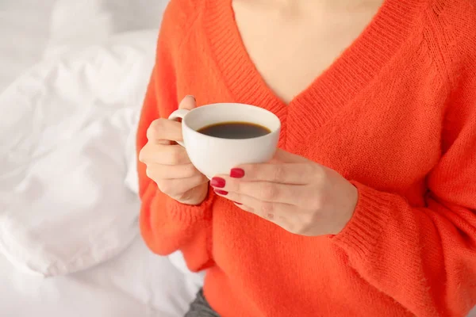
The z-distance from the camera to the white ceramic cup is 67.5 cm.
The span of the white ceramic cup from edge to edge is 10.0 cm.
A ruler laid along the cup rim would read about 10.2 cm.
